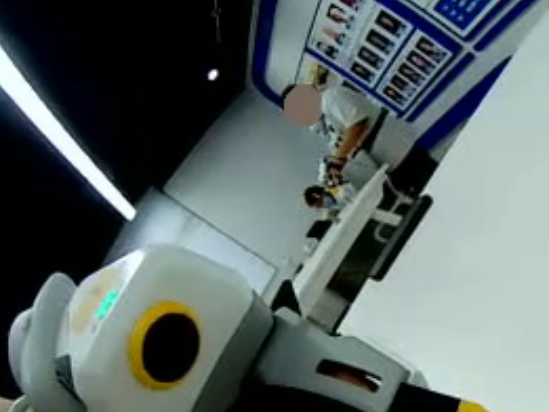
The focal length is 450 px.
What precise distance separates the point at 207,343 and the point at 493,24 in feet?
9.25

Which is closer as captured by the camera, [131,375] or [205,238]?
[131,375]

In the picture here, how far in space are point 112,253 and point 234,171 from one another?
1602 mm

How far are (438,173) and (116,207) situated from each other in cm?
393.9

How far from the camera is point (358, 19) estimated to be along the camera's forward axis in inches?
123.18

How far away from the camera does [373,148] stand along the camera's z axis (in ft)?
7.80

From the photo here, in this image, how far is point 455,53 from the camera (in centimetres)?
278.1

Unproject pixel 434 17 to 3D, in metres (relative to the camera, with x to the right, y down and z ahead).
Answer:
(0.925, -1.290, 2.645)

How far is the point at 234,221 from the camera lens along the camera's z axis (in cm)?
477.5

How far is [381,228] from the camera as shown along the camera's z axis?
2.20 meters

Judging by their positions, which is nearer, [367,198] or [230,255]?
[367,198]

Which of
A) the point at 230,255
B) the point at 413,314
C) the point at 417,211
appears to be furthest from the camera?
the point at 230,255

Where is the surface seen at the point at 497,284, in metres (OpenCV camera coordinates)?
(0.153, 0.052, 0.277)

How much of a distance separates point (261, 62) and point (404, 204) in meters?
2.83

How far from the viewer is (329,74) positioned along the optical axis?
12.962 ft

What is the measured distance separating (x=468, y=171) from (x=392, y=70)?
3.05 metres

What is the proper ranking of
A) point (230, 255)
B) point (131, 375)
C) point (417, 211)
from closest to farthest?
point (131, 375)
point (417, 211)
point (230, 255)

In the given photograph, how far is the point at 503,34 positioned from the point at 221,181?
3.27 m

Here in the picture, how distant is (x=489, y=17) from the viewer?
2.34m

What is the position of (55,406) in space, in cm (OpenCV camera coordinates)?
(-9.2, 6.8, 14.8)

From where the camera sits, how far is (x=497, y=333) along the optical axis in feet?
0.77

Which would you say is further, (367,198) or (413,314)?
(367,198)

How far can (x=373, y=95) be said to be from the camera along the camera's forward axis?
378.7cm
